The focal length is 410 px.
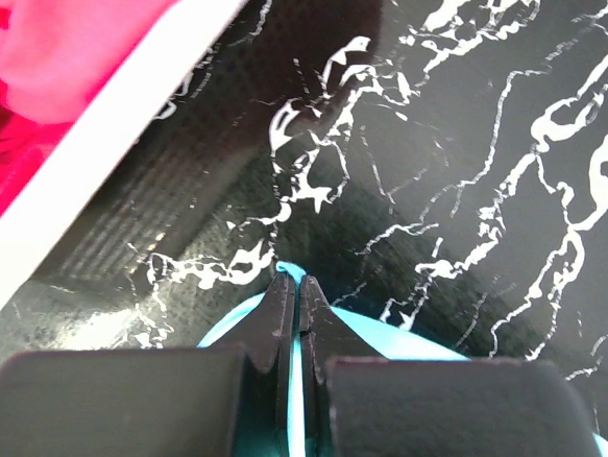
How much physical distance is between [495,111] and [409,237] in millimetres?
86

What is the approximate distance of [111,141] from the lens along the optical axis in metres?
0.109

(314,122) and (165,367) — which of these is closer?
(165,367)

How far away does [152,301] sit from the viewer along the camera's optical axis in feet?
0.691

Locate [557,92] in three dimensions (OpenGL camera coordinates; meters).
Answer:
(0.143, 0.077, -0.229)

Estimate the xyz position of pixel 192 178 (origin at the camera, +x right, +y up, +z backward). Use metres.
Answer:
(-0.058, 0.026, -0.212)

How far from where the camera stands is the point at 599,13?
231 millimetres

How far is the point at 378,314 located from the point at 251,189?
96 mm

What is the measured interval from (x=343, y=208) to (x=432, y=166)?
0.054 m

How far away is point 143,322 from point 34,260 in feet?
0.360

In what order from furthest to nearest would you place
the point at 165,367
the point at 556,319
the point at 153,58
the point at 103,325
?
the point at 556,319, the point at 103,325, the point at 153,58, the point at 165,367

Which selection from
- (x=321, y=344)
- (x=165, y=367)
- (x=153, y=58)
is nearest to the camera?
(x=165, y=367)

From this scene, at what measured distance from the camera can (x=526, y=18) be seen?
8.96 inches

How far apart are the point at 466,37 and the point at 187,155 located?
166 millimetres

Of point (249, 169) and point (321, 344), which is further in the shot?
point (249, 169)

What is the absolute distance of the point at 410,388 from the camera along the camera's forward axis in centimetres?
4.0

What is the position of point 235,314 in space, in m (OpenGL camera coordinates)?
(-0.036, -0.045, -0.213)

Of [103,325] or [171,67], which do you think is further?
[103,325]

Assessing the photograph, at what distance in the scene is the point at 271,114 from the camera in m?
0.216

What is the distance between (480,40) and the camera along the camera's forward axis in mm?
225

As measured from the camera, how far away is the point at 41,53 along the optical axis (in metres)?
0.131

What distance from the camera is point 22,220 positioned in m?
0.107

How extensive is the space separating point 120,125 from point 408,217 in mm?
157
